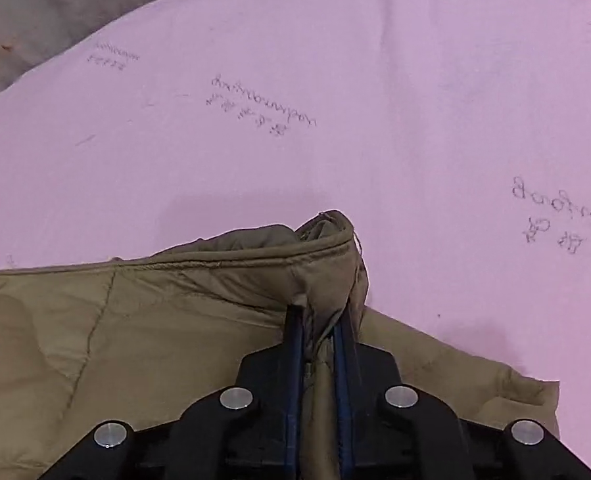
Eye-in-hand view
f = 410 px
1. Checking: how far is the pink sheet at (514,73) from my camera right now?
21.4 centimeters
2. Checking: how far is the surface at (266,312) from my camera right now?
14.2 centimeters
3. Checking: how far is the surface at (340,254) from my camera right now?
13.3 centimeters
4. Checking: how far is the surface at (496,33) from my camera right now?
24.3 centimeters
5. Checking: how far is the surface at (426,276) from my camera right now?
15.7 centimeters
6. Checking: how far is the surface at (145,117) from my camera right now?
30.4 centimeters
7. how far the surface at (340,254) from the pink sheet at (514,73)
18.2 centimeters
